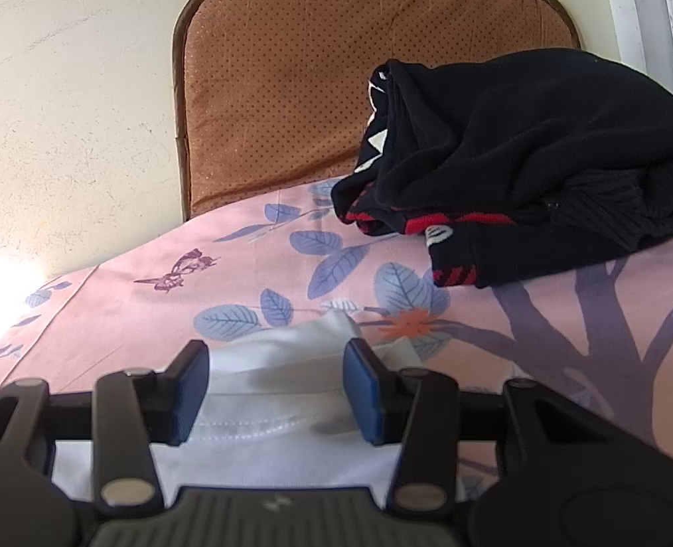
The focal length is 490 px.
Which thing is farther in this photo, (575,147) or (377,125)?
(377,125)

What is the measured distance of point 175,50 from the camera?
36.9cm

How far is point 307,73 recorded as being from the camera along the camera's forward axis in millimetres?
382

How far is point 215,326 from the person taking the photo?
0.272 meters

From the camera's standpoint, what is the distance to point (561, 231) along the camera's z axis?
0.215 metres

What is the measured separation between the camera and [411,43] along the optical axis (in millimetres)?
381

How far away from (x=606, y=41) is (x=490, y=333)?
38.7cm

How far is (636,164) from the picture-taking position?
0.641 ft

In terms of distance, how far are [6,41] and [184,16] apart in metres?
0.179

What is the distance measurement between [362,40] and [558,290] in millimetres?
268

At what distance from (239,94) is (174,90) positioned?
0.194 feet

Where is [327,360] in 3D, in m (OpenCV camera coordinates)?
(-0.003, 0.028, 0.158)

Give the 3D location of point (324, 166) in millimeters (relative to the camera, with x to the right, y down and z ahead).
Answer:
(-10, -90, 414)

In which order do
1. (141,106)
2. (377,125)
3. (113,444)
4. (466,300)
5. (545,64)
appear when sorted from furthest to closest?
(141,106)
(377,125)
(545,64)
(466,300)
(113,444)

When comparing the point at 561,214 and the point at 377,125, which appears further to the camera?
the point at 377,125

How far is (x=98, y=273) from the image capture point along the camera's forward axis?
1.393 ft

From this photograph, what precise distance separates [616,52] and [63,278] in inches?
23.85

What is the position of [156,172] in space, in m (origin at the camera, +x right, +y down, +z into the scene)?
(-0.163, -0.092, 0.424)

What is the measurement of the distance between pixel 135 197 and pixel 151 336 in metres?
0.201

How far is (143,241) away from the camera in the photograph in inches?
17.82

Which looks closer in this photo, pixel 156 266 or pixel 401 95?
pixel 401 95

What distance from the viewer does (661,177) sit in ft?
0.623

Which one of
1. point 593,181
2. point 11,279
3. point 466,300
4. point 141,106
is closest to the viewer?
point 593,181
